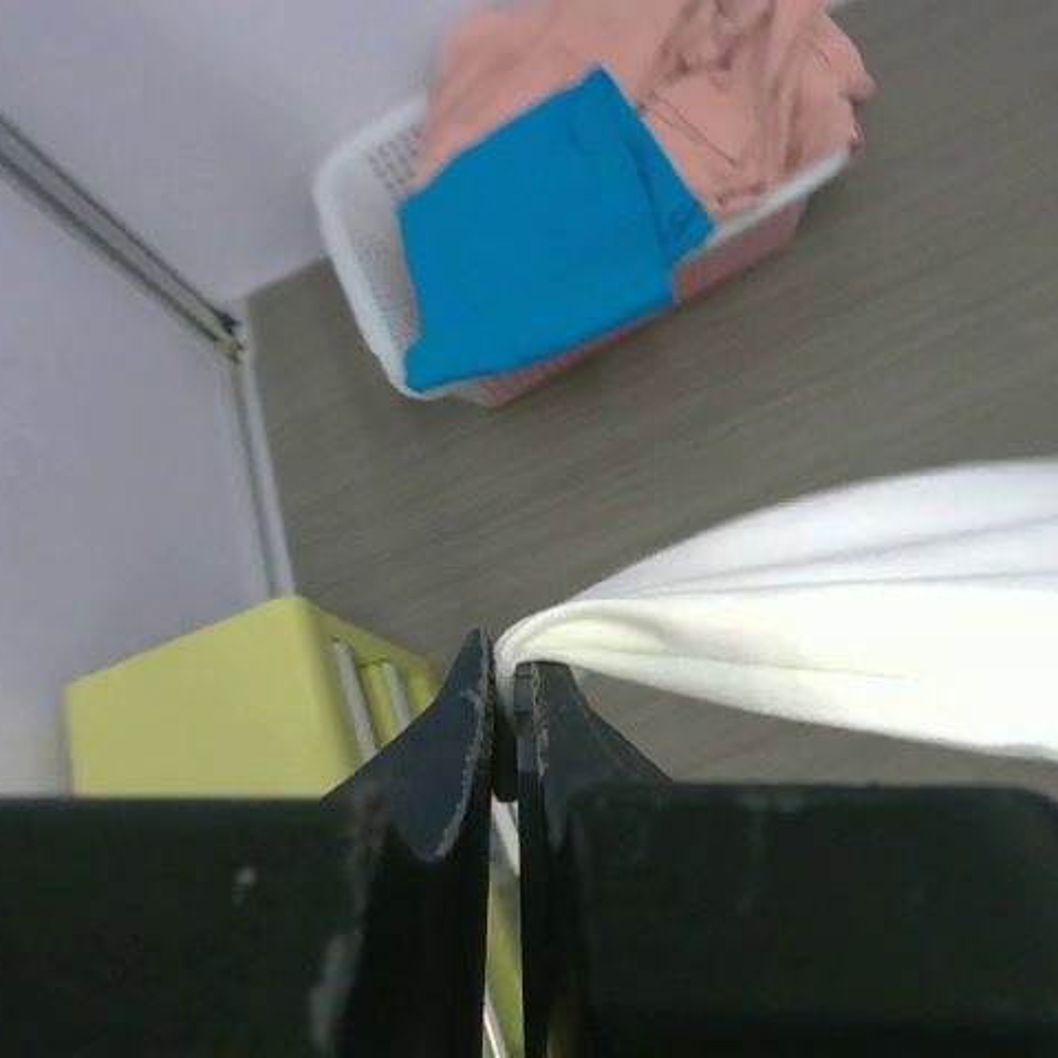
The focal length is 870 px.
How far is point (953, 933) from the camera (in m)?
0.03
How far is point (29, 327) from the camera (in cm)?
58.6
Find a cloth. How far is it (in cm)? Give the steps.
Pixel: (547, 241)
Edge pixels: (418, 318), (668, 164)
Size in the image = sqrt((668 - 418)^2 + (318 - 164)^2) = 294 px
True size: about 20.3 cm
Distance from the camera = focal length * true size / size in the image = 870 * 20.3 / 294 = 60.1 cm
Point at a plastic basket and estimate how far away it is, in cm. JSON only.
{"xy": [362, 181], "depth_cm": 69.9}
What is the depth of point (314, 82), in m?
0.67
